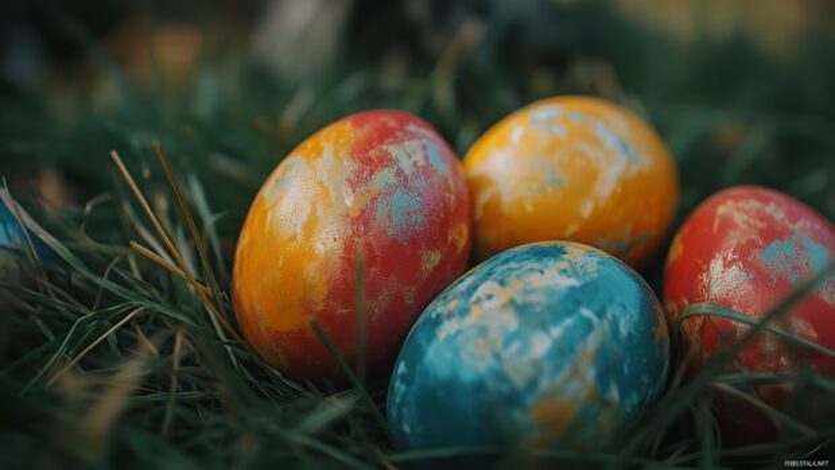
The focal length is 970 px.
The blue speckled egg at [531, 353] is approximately 3.7 centimeters in width.
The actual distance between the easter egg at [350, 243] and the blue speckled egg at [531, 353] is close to 4.1 centimeters.
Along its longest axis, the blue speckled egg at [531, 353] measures 5.2 centimeters.
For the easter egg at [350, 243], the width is 4.0 centimeters.
